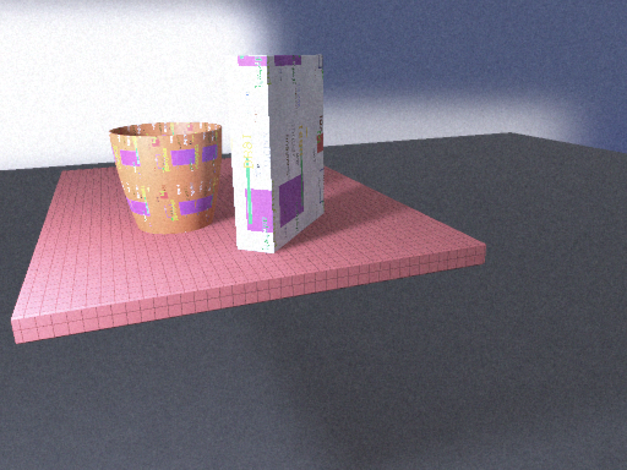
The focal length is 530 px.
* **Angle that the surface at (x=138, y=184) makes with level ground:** 80 deg
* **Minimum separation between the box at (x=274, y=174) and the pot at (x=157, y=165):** 6.7 centimetres
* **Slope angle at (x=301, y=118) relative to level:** 90 deg
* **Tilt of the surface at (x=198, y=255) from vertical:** 90 deg
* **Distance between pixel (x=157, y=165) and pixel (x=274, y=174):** 16.7 centimetres
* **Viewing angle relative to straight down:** 71 deg
